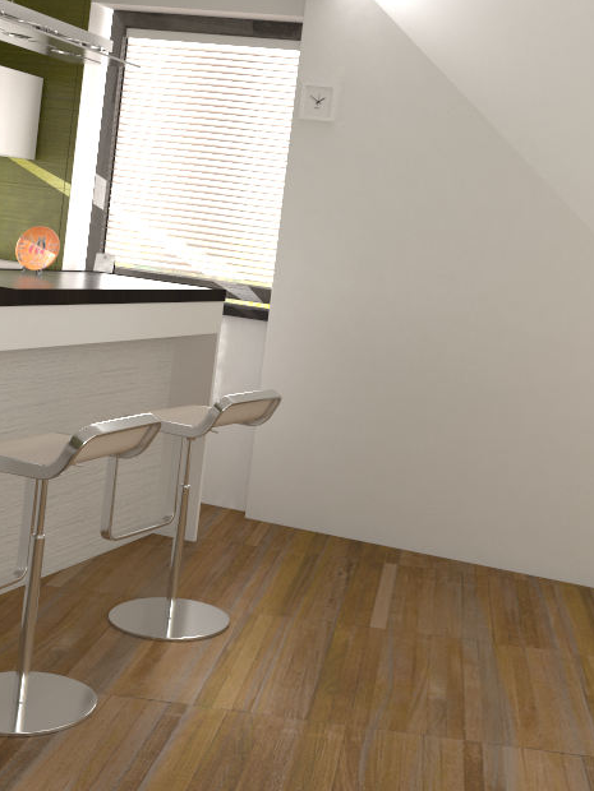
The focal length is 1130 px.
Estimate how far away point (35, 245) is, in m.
4.466
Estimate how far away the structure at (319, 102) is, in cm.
541.9
